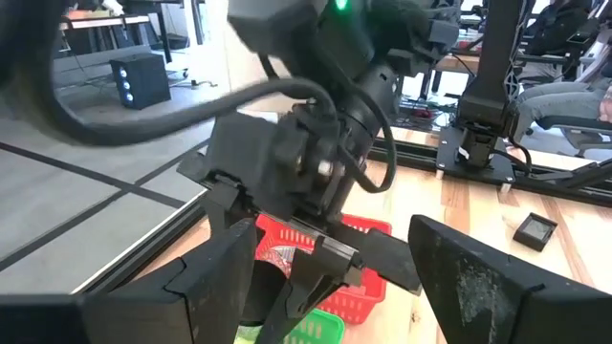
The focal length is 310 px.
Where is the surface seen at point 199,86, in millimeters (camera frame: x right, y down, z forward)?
(-1331, -1084, 3780)

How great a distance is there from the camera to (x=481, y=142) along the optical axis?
0.528 metres

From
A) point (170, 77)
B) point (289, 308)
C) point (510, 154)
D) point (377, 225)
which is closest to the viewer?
point (289, 308)

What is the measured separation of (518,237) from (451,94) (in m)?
2.918

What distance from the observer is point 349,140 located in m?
0.191

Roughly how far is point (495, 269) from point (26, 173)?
2847mm

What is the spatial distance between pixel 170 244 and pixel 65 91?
12.172 feet

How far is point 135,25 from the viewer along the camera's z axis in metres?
3.317

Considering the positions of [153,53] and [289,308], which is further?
[153,53]

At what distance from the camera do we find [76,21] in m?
2.744

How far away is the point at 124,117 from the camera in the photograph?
9.917 feet

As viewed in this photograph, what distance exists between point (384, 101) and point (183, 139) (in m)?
2.686

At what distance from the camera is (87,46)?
9.896ft

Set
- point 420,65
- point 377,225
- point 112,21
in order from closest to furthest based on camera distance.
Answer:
point 420,65 < point 377,225 < point 112,21

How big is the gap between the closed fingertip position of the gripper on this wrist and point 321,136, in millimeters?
54

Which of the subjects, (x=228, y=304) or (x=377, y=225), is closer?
(x=228, y=304)

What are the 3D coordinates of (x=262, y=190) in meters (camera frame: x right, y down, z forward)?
(-0.021, 0.007, 0.144)

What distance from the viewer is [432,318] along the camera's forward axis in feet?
1.032

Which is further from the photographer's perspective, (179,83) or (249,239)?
(179,83)

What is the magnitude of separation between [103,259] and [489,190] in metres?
1.628

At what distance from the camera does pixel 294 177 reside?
0.478 ft

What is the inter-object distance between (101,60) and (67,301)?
387.7 centimetres

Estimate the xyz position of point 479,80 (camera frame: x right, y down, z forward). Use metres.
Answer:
(0.261, -0.143, 0.466)

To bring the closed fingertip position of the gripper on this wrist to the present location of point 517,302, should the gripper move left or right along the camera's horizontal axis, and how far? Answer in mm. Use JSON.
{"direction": "right", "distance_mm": 31}

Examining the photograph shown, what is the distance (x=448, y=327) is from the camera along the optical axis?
0.083 meters

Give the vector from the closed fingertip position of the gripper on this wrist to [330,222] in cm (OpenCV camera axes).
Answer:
(0.3, 1.0, 7.8)

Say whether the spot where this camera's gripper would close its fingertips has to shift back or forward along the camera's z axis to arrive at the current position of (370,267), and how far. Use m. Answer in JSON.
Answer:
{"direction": "forward", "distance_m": 0.042}
